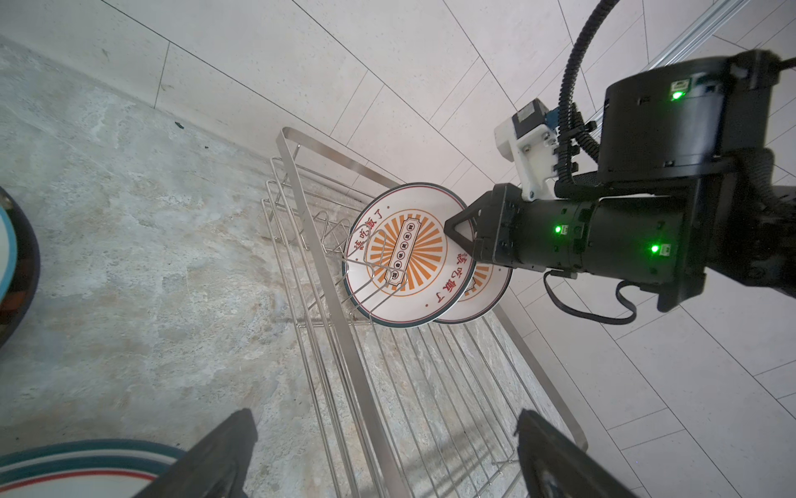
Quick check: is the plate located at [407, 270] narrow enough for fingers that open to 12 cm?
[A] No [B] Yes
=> A
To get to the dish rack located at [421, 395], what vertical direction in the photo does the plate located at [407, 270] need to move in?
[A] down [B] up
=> A
